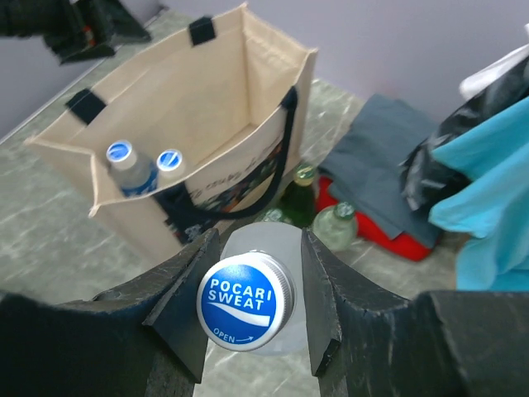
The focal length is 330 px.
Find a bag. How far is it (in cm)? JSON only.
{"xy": [217, 93], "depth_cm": 54.1}
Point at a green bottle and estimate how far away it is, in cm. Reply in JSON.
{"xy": [296, 203], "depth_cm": 47.4}
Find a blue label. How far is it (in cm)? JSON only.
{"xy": [237, 305], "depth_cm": 10.0}
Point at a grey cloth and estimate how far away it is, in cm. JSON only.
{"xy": [388, 128], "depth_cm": 60.9}
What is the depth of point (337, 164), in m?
0.586
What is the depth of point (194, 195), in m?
0.389
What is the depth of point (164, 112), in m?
0.492
